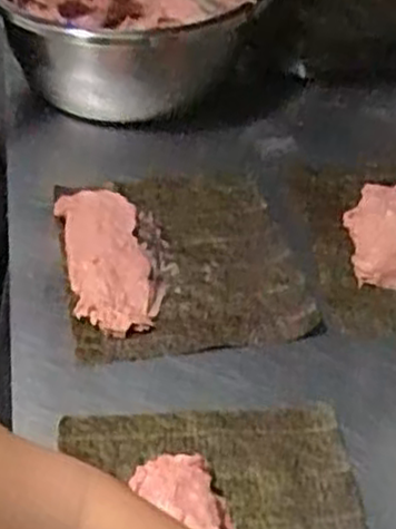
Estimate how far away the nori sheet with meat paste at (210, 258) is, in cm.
68.6
